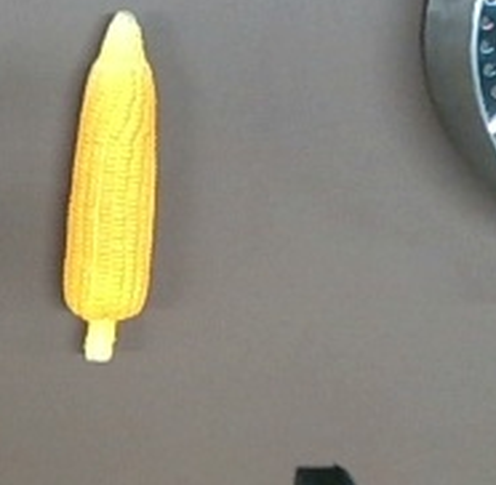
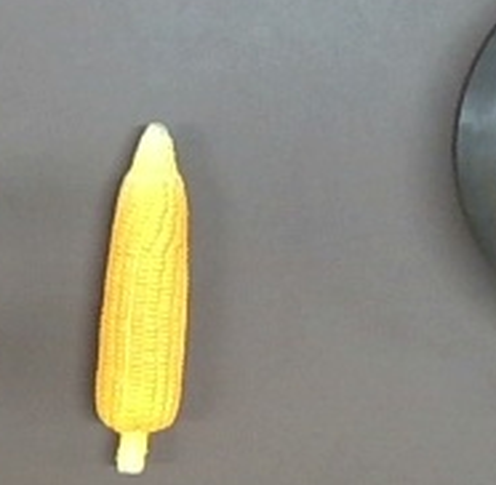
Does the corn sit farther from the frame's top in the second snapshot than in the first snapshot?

Yes

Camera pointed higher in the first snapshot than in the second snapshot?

No

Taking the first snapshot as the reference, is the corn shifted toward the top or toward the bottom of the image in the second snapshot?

Toward the bottom

